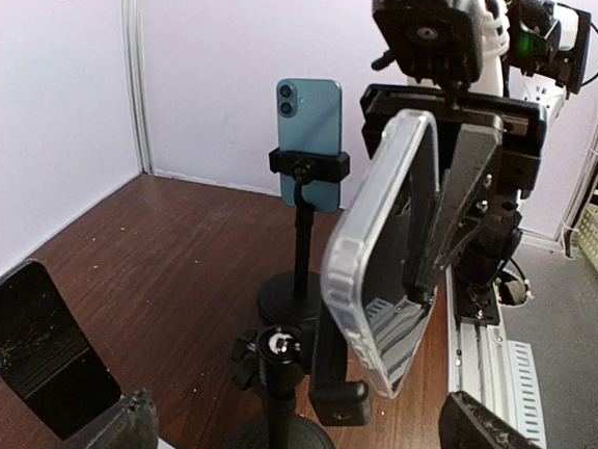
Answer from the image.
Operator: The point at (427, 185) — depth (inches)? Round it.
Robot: 5 inches
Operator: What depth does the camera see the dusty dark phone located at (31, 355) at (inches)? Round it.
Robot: 7 inches
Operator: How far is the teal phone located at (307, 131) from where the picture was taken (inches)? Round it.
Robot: 14 inches
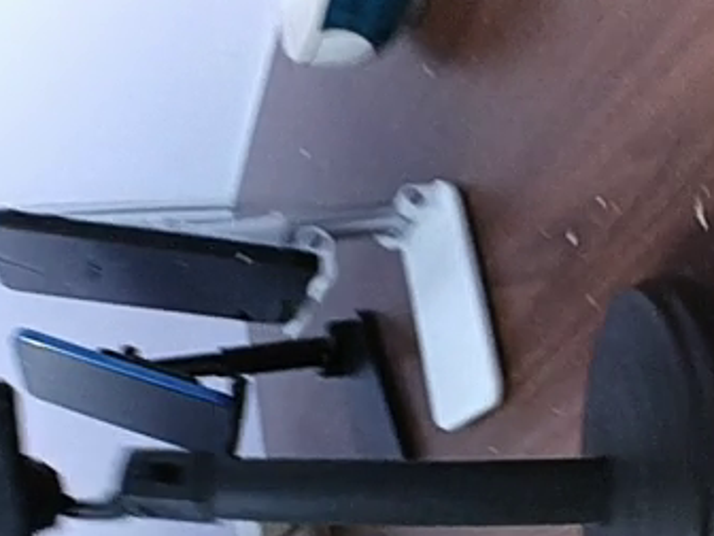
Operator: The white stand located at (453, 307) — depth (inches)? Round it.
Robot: 12 inches
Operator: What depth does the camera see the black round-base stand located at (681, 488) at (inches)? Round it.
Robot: 6 inches
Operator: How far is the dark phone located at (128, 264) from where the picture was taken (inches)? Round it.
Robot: 12 inches
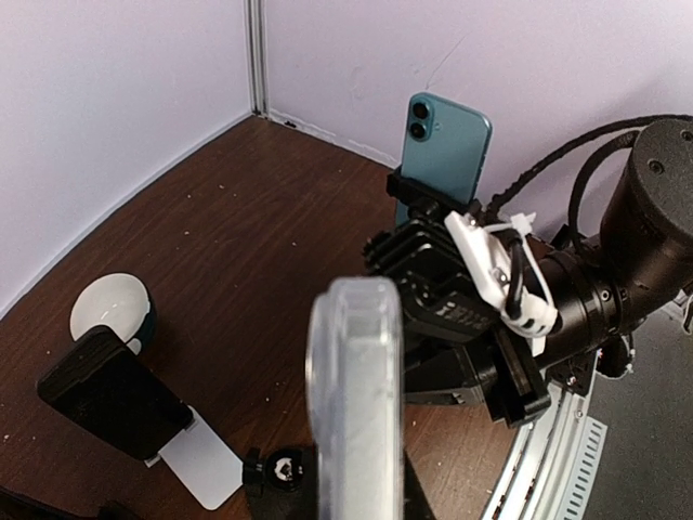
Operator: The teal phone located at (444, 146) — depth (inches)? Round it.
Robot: 11 inches
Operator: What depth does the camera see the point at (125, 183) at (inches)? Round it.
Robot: 22 inches
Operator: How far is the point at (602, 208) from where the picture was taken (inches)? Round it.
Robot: 21 inches
